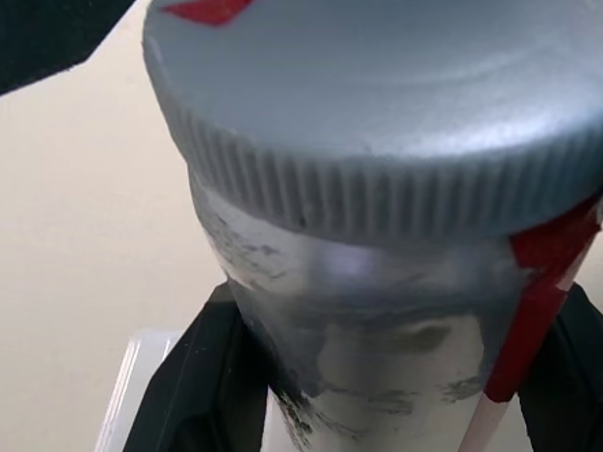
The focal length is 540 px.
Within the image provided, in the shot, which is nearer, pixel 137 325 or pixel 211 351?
pixel 211 351

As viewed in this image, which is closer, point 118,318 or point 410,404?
point 410,404

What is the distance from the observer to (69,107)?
41.9cm

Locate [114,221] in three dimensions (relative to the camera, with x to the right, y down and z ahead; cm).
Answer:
(-11.0, -0.2, 32.9)

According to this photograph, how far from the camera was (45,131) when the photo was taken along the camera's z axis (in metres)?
0.399

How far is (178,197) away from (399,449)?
268mm

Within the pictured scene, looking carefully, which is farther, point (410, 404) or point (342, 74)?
point (410, 404)

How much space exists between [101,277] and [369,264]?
10.56 inches

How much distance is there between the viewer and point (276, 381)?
0.321 ft

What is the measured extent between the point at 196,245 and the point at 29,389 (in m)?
0.108

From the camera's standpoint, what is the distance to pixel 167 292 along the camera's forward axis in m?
0.286

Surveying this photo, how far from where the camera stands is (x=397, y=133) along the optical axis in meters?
0.047

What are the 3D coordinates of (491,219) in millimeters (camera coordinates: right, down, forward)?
(18, -1, 50)

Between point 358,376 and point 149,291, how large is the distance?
0.230 meters

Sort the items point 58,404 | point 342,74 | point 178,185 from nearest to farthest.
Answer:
point 342,74 < point 58,404 < point 178,185

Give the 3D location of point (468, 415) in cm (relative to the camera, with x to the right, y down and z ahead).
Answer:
(2.8, 3.2, 8.7)

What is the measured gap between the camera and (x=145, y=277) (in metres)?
0.295

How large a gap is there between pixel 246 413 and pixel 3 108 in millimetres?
409

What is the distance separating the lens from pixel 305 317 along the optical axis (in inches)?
2.68

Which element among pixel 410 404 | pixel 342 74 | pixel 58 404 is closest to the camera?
pixel 342 74

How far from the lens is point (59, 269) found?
0.998 ft

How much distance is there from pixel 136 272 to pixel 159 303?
2.8 cm

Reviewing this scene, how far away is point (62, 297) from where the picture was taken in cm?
29.1
